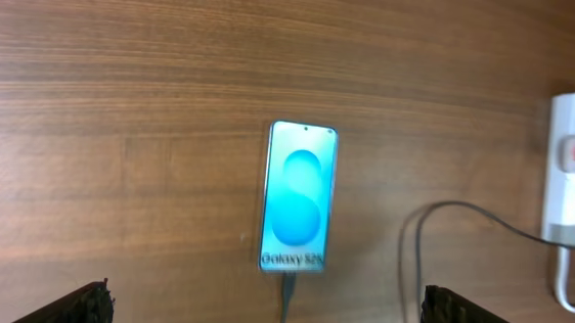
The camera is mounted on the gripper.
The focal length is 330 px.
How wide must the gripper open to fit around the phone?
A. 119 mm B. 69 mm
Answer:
B. 69 mm
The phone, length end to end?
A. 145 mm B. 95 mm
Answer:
A. 145 mm
